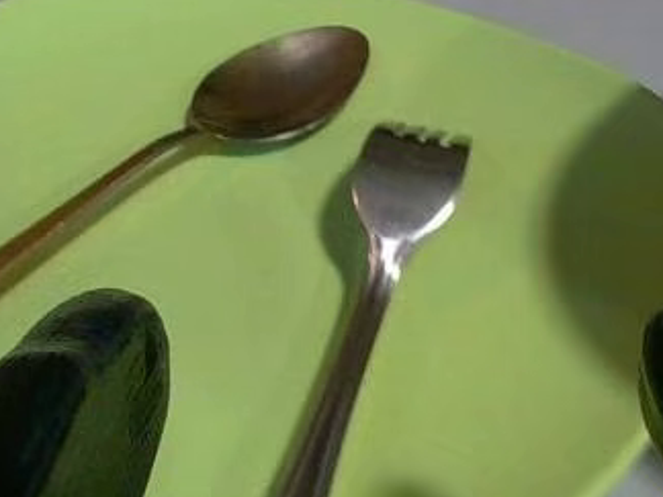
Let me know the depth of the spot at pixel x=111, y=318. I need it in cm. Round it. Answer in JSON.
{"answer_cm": 9}
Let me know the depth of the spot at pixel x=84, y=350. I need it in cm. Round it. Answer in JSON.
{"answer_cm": 8}
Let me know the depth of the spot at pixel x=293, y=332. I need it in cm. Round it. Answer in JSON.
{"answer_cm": 17}
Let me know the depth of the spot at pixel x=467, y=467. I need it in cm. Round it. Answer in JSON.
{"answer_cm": 15}
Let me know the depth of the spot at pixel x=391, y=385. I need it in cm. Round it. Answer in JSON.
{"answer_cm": 16}
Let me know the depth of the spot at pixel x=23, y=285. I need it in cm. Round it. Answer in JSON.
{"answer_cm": 19}
